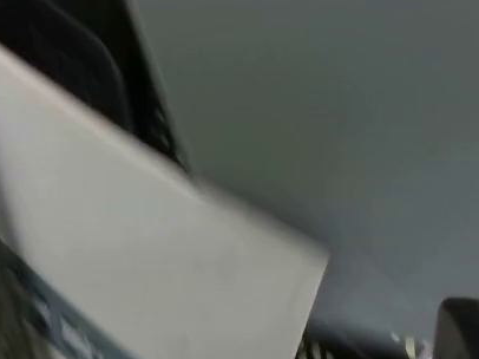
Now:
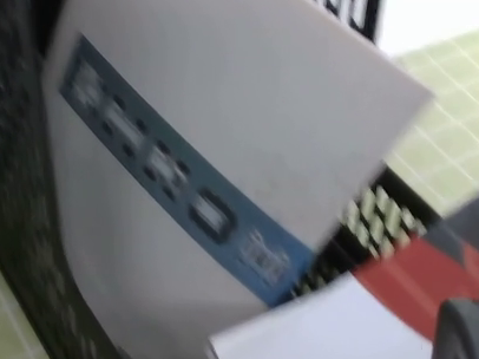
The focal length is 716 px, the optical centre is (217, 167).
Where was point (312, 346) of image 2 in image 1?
out of view
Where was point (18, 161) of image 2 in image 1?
out of view
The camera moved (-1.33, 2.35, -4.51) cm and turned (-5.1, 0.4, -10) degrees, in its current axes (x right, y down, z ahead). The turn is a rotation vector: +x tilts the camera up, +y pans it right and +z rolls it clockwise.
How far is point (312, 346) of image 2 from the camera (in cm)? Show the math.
In image 1: out of view, so can't triangulate
Depth by eye ≈ 36.1 cm
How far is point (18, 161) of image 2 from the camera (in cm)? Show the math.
In image 1: out of view, so can't triangulate
Depth by eye ≈ 42.0 cm
